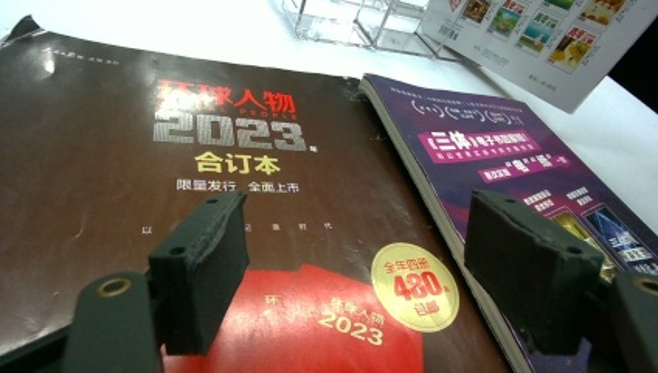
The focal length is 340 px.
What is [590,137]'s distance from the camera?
35.7cm

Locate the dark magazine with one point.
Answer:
(193, 202)

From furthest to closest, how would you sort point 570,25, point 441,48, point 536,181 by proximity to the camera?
1. point 441,48
2. point 570,25
3. point 536,181

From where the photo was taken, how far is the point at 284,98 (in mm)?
216

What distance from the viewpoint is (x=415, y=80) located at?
306 mm

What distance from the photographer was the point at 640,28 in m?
0.273

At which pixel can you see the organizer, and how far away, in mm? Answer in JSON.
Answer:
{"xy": [365, 24], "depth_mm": 347}

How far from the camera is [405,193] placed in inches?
7.73

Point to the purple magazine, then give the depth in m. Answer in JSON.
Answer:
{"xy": [512, 187], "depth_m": 0.217}

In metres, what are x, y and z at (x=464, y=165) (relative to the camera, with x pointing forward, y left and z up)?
(0.212, -0.086, 0.013)

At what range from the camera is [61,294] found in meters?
0.107

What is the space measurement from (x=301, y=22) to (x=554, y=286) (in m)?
0.295

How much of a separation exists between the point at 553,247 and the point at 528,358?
97 mm

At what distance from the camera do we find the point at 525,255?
0.245ft

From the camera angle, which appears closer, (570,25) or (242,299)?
(242,299)

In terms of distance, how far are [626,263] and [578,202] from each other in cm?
4.6

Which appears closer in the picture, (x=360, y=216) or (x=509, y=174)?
(x=360, y=216)

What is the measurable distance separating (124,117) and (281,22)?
7.06 inches

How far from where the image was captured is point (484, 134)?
25.1cm

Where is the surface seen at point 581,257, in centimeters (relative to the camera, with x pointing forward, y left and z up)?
(6.4, -4.9, -1.4)
